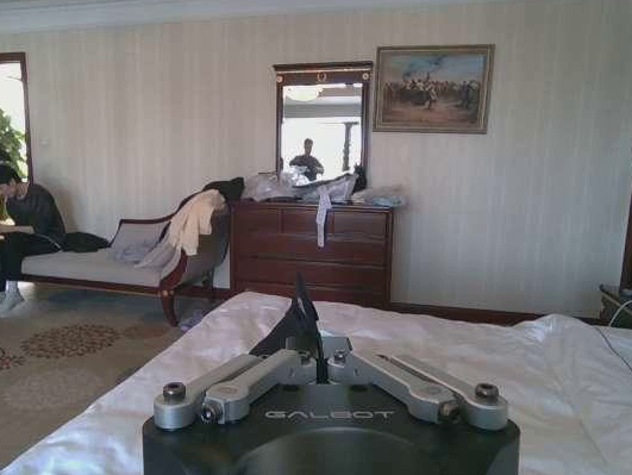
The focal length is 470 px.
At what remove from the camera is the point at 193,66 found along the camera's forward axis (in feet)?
12.401

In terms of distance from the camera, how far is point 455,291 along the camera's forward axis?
3638 millimetres

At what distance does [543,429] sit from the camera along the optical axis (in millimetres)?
992

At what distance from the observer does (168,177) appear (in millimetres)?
3965

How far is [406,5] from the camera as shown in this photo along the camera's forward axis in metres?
3.396

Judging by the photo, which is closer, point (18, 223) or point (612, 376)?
point (612, 376)

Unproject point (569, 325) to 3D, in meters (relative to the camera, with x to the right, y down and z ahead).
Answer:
(0.783, 0.273, 1.477)

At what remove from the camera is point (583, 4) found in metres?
3.184

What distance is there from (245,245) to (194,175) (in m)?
0.949

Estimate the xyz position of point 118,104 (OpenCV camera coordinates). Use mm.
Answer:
(-1726, -1166, 3964)

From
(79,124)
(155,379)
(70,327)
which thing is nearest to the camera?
(155,379)

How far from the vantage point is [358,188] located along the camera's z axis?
3.451 m

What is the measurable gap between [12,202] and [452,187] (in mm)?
3444

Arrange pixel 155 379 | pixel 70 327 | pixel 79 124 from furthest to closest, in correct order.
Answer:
pixel 79 124
pixel 70 327
pixel 155 379

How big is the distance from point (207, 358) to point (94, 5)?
3.848 metres

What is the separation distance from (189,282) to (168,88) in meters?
1.681

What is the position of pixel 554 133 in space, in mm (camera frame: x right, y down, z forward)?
(1665, -728, 3338)

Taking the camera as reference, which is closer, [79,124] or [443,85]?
[443,85]

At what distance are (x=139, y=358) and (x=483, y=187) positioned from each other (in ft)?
8.656

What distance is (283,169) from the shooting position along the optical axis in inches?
145.71

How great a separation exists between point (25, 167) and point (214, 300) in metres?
2.300

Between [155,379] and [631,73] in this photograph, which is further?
[631,73]

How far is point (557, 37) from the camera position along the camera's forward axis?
3.243 m
